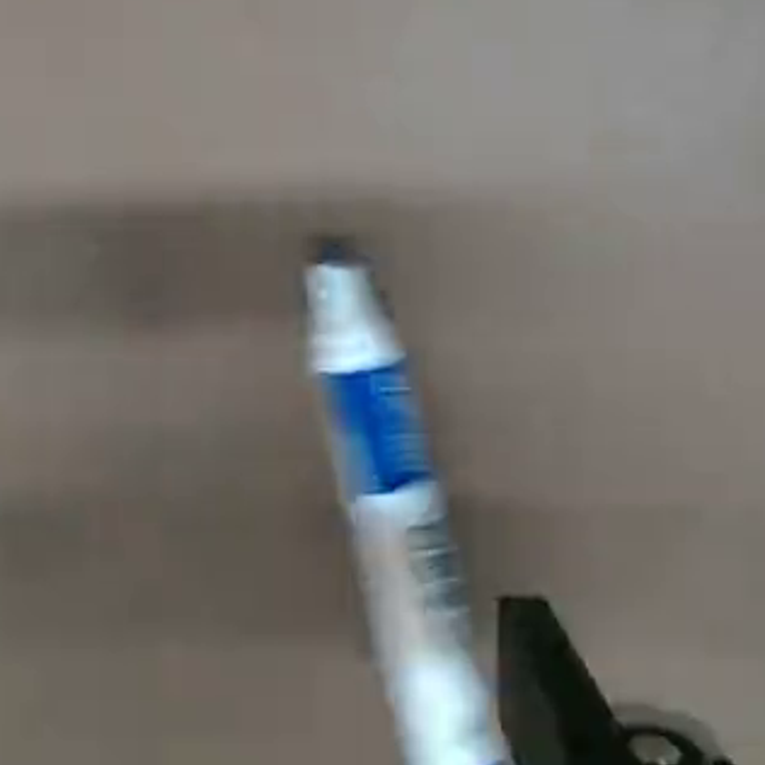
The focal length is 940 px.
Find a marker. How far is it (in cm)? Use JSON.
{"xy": [398, 526], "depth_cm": 21.4}
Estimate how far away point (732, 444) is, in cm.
20.8
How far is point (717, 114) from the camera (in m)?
0.200
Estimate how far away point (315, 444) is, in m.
0.220
